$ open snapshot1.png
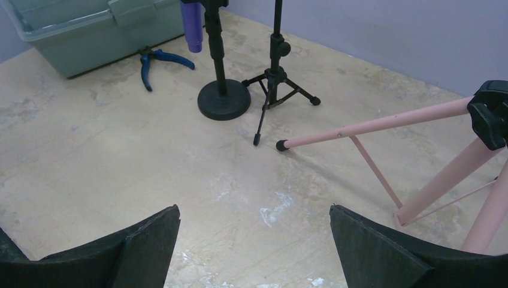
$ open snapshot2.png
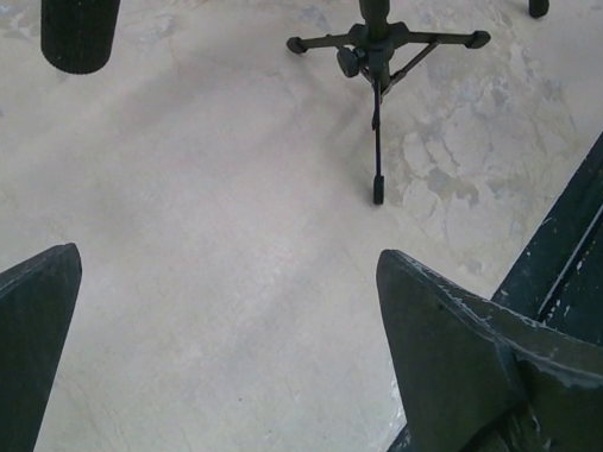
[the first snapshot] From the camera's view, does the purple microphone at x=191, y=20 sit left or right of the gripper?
Left.
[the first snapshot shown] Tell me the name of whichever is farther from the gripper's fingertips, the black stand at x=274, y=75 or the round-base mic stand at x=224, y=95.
The round-base mic stand.
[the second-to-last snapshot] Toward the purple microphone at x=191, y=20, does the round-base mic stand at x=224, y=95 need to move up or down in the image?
Up.
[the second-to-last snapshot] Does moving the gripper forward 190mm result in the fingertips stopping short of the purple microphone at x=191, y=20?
Yep.
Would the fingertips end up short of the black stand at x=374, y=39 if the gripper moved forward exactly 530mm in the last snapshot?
Nope.
